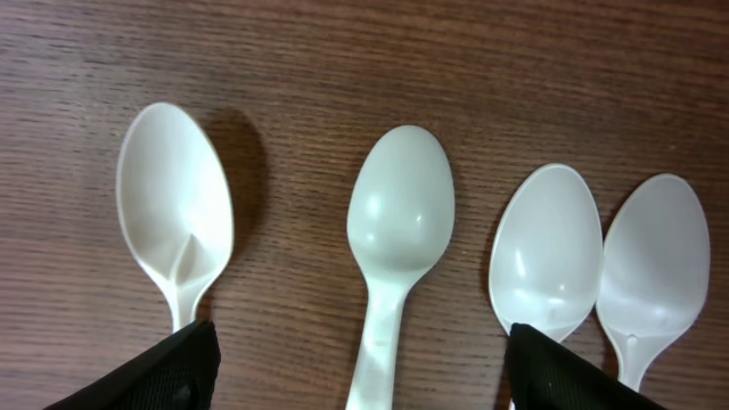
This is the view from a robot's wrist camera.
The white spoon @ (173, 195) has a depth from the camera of 116 mm.
